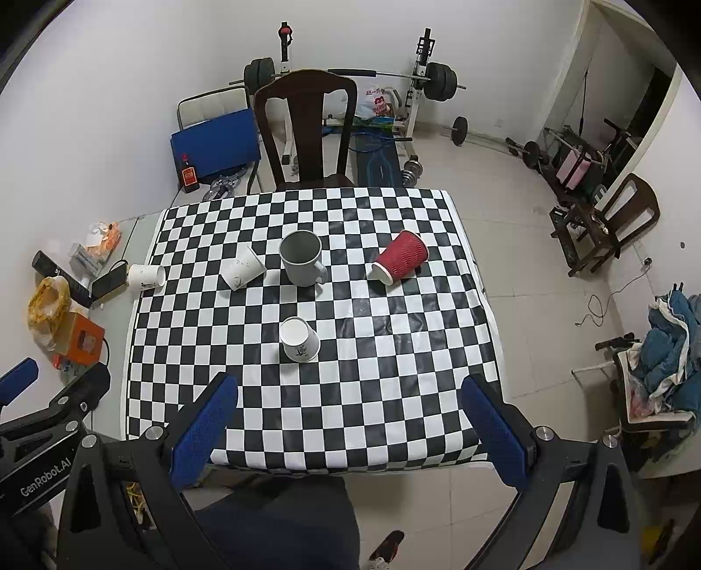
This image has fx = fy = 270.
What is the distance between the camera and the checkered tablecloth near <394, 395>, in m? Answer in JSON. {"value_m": 0.471}
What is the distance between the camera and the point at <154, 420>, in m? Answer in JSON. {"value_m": 0.412}
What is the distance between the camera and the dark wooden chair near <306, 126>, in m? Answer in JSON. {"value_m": 0.926}
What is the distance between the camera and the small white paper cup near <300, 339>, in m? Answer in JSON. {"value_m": 0.427}
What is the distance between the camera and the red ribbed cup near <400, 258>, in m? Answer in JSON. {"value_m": 0.525}
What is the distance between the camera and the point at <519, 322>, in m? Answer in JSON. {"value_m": 1.277}
